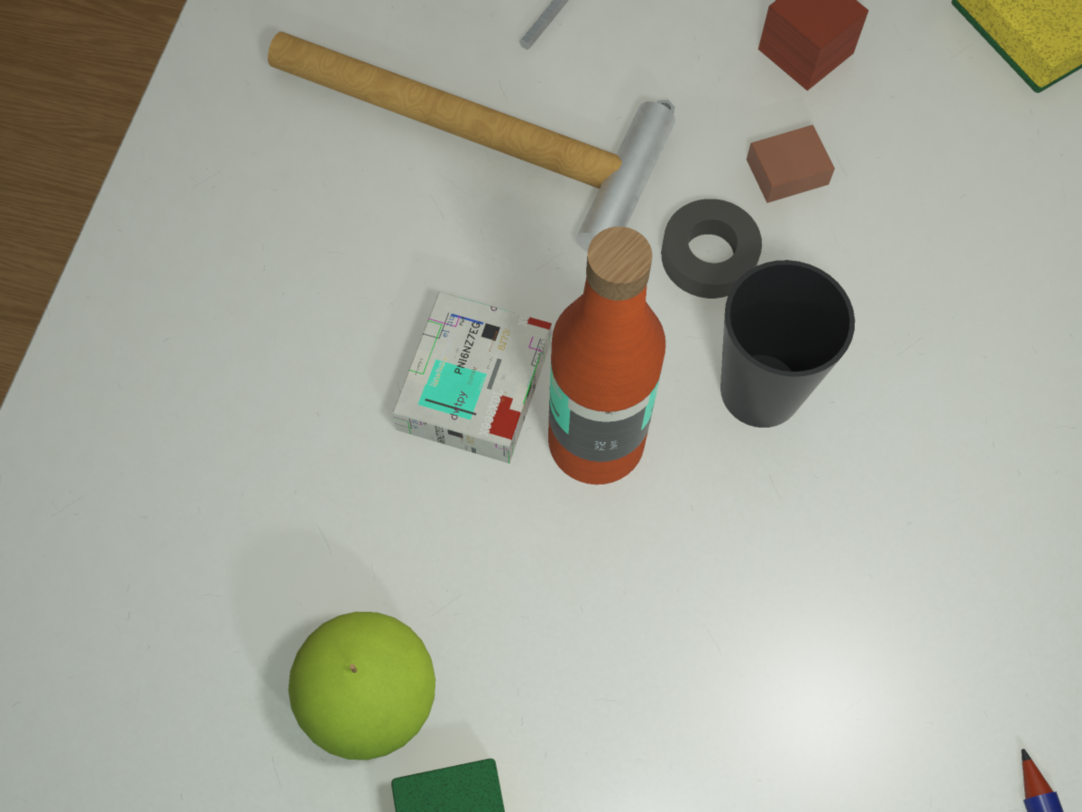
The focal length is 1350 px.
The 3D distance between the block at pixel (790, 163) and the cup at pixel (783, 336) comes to 132 mm.
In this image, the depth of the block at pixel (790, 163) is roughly 890 mm.
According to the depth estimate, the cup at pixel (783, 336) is 831 mm from the camera.
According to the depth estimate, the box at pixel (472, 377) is 819 mm from the camera.
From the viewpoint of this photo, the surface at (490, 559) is 805 mm away.
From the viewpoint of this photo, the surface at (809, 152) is 893 mm away.
